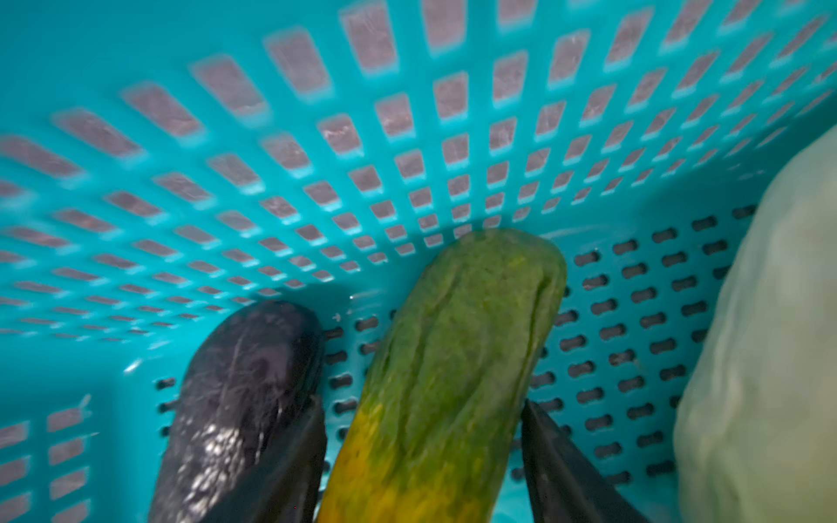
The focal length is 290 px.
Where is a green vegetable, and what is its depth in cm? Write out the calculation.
Position in the image: (420, 467)
Opposite edges: (374, 362), (520, 410)
Size in the image = √((520 - 374)² + (410 - 362)²) = 154 px
Physical size ≈ 4.1 cm
Depth = focal length · physical size / size in the image = 290 · 4.1 / 154 = 7.7 cm
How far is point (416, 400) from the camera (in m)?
0.07
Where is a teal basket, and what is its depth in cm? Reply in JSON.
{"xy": [242, 151], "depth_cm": 5.1}
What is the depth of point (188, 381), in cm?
9.0
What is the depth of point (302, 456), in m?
0.08
